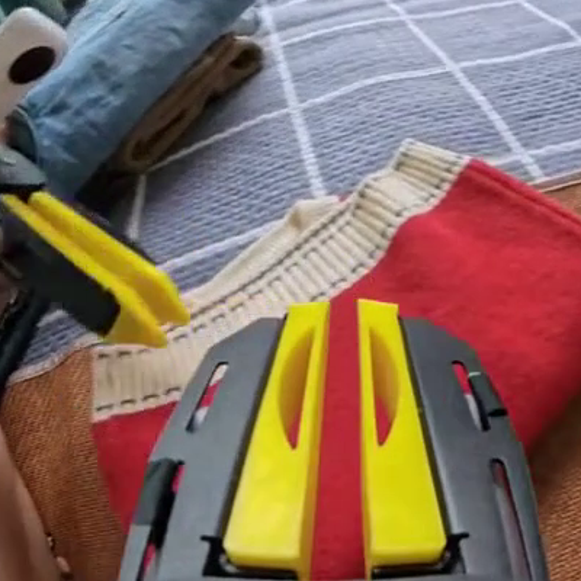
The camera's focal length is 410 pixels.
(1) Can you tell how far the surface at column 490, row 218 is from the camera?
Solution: 29.5cm
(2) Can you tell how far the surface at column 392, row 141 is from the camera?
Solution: 41.9cm
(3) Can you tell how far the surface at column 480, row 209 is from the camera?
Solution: 30.2cm
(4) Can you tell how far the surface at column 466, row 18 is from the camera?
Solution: 53.8cm
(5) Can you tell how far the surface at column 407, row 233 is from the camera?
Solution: 31.8cm
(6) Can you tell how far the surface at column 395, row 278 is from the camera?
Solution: 31.0cm
